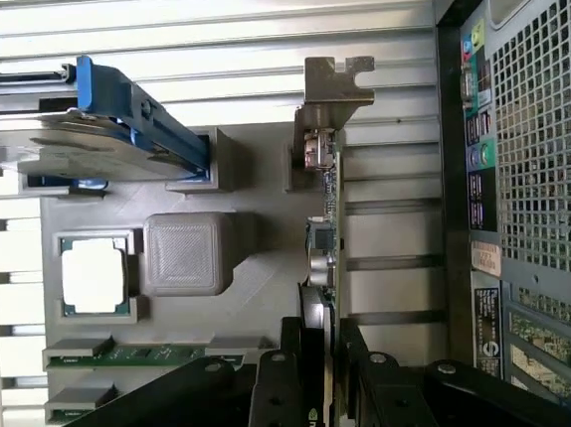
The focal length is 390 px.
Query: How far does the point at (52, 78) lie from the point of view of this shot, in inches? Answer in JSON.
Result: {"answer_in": 5.0}
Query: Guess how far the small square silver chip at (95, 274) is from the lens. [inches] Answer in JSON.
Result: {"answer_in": 10.4}
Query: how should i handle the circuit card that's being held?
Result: hold it by its edges or bracket and avoid touching the components or contacts.
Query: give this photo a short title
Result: robot gripper handling computer parts
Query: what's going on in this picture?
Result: a black gripper is holding a circuit card with a metal bracket upright over a grey tray of computer parts, with a computer case off to the right.
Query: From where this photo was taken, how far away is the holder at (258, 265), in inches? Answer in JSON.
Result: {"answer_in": 10.8}
